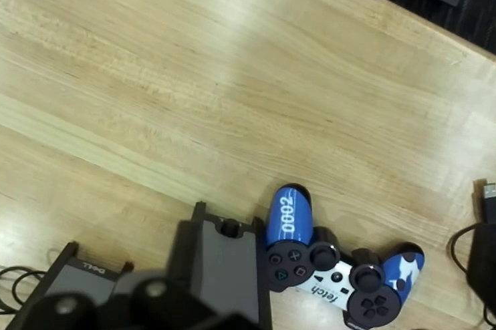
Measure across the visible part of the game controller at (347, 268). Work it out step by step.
Actual size ~ 14.0 cm
Opposite edges: (267, 228), (406, 298)
Size in the image = sqrt((406 - 267)**2 + (298 - 228)**2) = 156 px
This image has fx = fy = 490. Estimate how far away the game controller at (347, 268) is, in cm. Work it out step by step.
Depth = focal length * actual size / size in the image = 490 * 14.0 / 156 = 44.0 cm
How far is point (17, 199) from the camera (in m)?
0.456
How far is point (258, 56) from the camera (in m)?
0.427
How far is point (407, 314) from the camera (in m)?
0.495
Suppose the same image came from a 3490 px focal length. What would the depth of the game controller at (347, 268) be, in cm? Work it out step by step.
Depth = focal length * actual size / size in the image = 3490 * 14.0 / 156 = 313.2 cm
